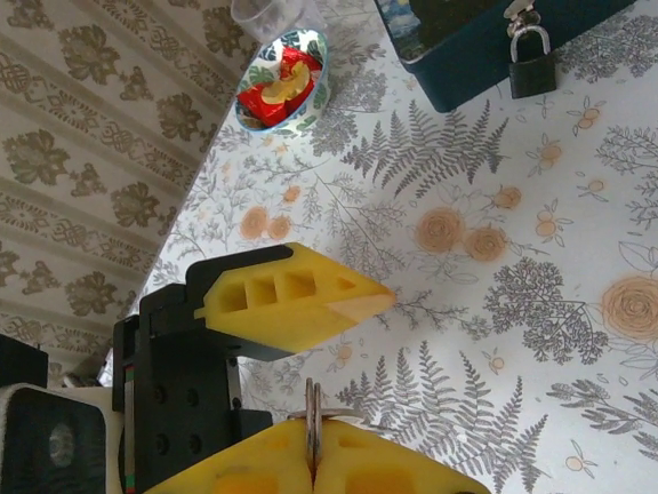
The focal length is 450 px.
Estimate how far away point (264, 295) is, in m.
0.155
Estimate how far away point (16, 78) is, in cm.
49.6
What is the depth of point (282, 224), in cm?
47.6
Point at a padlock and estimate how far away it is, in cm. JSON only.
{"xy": [530, 77], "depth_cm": 34.0}
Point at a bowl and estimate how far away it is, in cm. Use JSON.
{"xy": [262, 69], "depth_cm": 50.5}
